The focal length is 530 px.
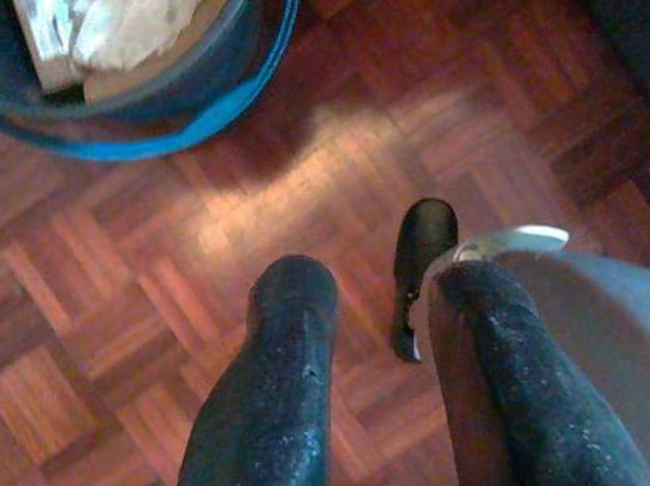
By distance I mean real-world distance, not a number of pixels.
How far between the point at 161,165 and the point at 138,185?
0.038m

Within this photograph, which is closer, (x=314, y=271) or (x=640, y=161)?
(x=314, y=271)

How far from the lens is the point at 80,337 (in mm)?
649

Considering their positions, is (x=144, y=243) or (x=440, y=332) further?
(x=144, y=243)

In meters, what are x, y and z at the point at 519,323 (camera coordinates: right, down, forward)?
(0.027, 0.011, 0.071)

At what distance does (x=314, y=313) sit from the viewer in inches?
3.07

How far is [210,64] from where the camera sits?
387 millimetres

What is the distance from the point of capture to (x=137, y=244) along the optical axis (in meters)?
0.644

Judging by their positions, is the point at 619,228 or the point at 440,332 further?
the point at 619,228

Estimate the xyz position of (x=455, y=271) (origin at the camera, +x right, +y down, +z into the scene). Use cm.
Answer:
(2.3, 0.5, 9.2)

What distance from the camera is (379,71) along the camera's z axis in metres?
0.622

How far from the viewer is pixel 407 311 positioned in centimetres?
60.1

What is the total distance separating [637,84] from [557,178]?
5.79 inches

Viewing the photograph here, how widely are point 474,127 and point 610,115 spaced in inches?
6.54

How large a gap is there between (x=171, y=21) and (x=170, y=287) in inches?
12.38

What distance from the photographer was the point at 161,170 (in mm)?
639

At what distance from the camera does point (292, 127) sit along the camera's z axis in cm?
62.9
